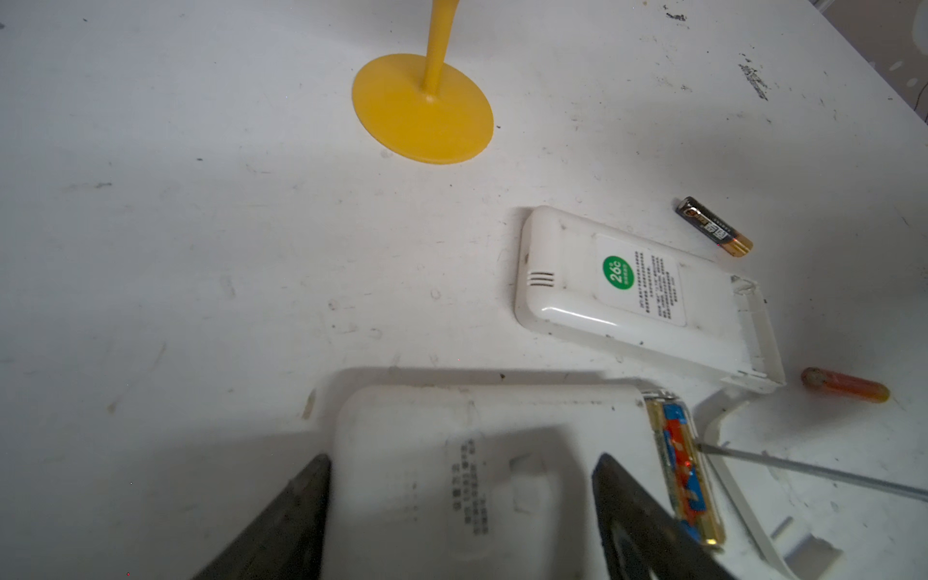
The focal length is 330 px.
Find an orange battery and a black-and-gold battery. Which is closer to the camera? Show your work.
Orange battery: at (826, 381), depth ≈ 15.7 cm
Black-and-gold battery: at (720, 232), depth ≈ 18.5 cm
Comparison: 15.7 < 18.5
Closer to the camera: orange battery
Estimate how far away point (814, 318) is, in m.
0.186
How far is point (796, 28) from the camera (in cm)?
40.5
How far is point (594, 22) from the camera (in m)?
0.266
